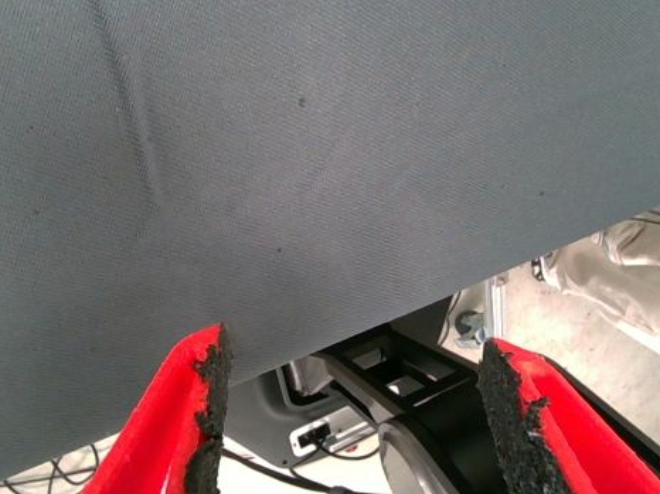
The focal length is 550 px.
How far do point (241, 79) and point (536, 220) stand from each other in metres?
0.127

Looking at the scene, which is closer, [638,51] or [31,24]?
[31,24]

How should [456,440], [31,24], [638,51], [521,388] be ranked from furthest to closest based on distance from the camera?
[456,440], [638,51], [31,24], [521,388]

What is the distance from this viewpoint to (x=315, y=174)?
167mm

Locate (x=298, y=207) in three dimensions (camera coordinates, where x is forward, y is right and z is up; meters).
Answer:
(0.168, -0.010, 0.012)

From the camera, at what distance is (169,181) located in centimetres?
14.8

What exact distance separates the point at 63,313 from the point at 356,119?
0.331 ft

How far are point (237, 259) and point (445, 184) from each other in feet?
0.249

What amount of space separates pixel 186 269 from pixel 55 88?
0.060 m

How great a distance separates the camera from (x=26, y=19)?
12.1 centimetres

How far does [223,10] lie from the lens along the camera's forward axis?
0.140m

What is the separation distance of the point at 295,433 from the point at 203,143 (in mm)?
799

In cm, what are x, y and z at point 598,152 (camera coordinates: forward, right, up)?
(21.6, 10.4, 3.7)

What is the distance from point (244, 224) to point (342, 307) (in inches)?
1.85

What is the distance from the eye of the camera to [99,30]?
5.07 inches

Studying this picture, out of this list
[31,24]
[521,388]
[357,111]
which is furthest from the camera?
[357,111]

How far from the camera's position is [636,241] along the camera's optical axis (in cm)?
117.7

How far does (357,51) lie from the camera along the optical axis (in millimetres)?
160

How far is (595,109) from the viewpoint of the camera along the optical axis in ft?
0.682

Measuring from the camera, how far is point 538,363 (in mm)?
85

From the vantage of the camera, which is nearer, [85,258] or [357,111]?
[85,258]

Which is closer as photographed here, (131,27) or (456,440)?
(131,27)

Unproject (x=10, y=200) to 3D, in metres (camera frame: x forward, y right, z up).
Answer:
(0.133, -0.080, 0.012)
